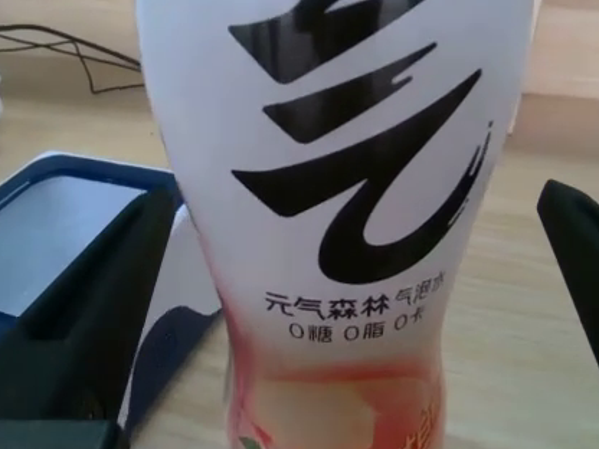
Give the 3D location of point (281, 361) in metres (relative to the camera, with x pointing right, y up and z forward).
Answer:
(-0.004, -0.028, 0.097)

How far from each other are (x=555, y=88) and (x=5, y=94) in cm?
55.2

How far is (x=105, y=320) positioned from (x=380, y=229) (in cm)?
5.1

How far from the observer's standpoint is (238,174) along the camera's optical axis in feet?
0.226

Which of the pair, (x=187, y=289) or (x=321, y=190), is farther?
(x=187, y=289)

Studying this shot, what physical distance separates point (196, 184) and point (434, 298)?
0.162ft

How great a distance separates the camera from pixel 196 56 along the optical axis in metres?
0.064

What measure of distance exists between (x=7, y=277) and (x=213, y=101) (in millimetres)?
126

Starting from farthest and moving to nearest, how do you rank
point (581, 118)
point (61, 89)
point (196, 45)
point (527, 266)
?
1. point (61, 89)
2. point (581, 118)
3. point (527, 266)
4. point (196, 45)

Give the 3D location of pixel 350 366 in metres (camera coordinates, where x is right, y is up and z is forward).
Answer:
(0.010, -0.029, 0.095)

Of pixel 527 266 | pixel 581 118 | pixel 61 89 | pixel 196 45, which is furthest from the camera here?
pixel 61 89

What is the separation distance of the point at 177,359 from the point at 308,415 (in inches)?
4.05

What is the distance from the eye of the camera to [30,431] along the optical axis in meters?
0.061

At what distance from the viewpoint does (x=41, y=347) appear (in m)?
0.076

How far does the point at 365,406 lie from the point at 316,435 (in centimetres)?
1.4

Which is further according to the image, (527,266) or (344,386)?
(527,266)

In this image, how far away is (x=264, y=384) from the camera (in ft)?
0.347

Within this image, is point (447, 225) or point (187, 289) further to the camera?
point (187, 289)

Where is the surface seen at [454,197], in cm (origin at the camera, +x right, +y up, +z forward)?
(2.4, 0.4, 7.2)

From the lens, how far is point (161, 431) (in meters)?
0.179

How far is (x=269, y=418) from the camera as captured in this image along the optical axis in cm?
11.1

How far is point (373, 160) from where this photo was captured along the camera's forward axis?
6.3cm

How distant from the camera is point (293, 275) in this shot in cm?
7.9
